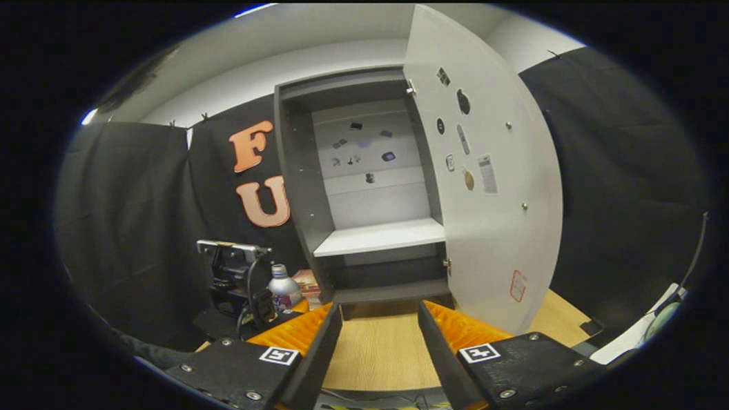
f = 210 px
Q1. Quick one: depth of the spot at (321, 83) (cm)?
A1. Depth: 52.9 cm.

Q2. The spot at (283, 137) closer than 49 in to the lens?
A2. Yes

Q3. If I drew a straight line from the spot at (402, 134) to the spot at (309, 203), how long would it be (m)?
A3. Somewhere around 0.494 m.

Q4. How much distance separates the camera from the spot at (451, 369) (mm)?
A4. Maybe 52 mm.

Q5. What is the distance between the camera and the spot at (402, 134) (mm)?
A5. Estimated at 817 mm.

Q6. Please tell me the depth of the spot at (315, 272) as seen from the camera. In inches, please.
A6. 22.4 in.

